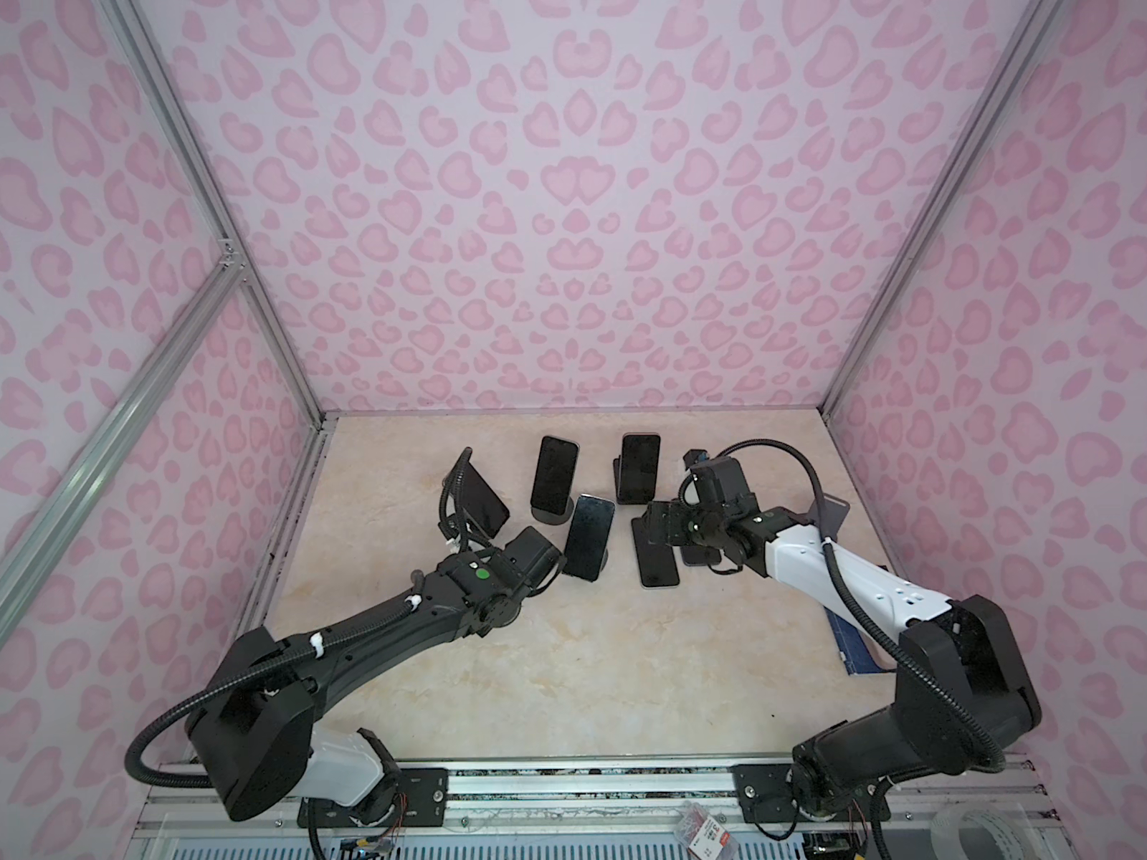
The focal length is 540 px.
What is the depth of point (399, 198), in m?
0.897
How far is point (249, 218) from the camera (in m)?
0.911
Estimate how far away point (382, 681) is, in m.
0.850
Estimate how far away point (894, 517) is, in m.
1.070
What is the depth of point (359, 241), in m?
0.949
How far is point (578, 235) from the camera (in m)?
0.956
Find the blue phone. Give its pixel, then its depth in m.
(652, 532), 0.819 m
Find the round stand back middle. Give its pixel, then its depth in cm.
(546, 516), 104.4 cm
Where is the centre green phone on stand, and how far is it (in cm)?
(591, 524), 94.0 cm
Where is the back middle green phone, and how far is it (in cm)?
(556, 459), 96.8 cm
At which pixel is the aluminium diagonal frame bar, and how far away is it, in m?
(229, 280), 0.883 m
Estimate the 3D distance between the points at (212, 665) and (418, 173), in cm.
88.6
